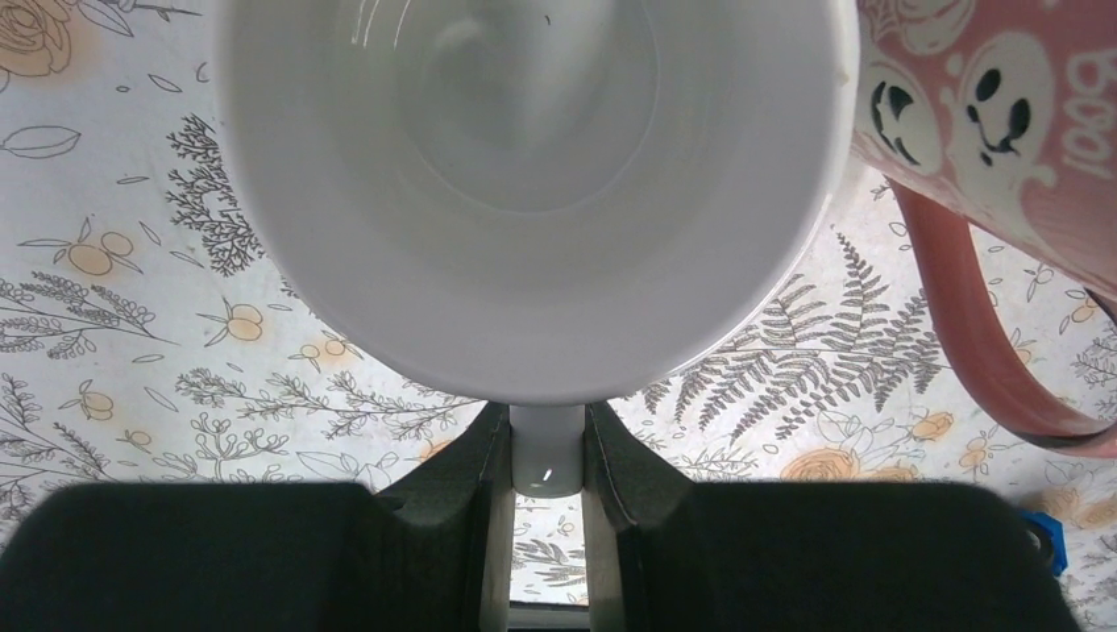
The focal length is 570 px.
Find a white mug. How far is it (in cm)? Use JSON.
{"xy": [536, 171], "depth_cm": 12.2}
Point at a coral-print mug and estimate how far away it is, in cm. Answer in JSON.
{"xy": [987, 91], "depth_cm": 8.2}
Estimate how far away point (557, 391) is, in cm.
9.9
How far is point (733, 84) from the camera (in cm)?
9.4
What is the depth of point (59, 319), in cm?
18.6
